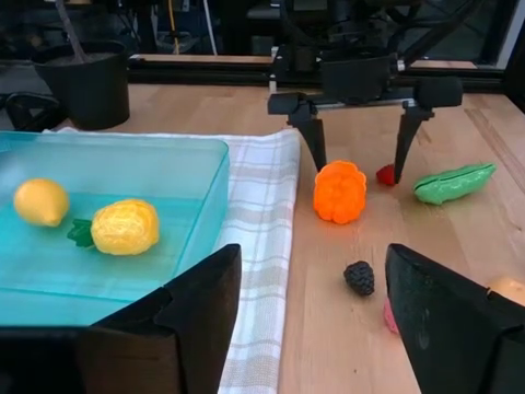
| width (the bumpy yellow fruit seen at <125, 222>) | 5cm |
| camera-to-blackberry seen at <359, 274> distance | 28cm |
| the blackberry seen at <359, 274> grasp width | 2cm |
